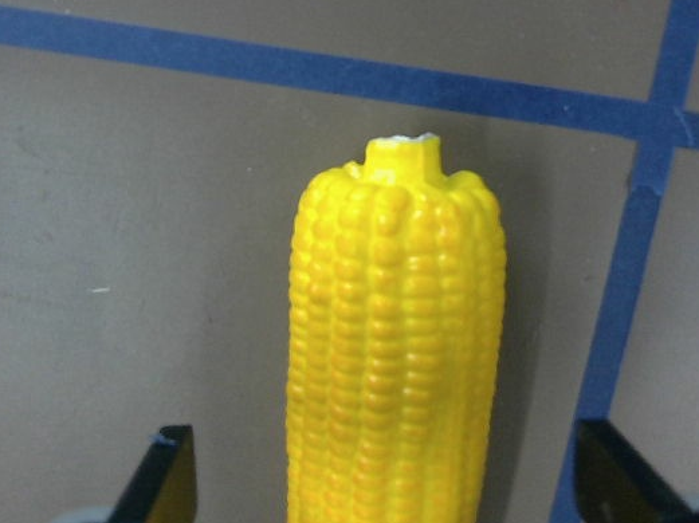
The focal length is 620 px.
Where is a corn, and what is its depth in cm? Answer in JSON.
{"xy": [399, 256], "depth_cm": 13.0}
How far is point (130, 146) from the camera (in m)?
0.167
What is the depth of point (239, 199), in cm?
16.9
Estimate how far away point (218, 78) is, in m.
0.164
